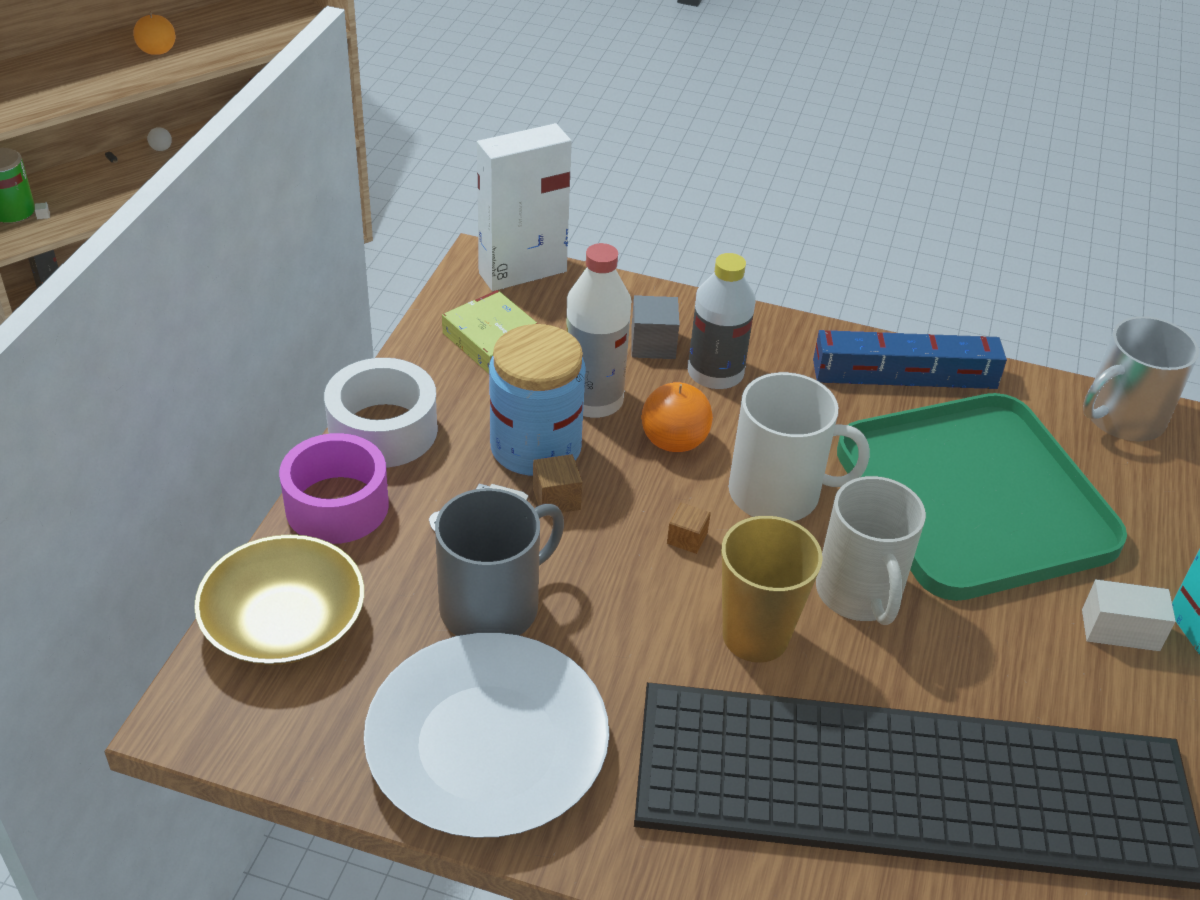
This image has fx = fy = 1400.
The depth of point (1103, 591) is 121 centimetres.
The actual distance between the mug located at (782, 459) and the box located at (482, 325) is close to 38 centimetres.
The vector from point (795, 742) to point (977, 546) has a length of 30 centimetres.
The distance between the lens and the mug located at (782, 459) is 126 centimetres.
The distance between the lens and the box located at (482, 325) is 146 centimetres.
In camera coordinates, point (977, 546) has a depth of 130 centimetres.
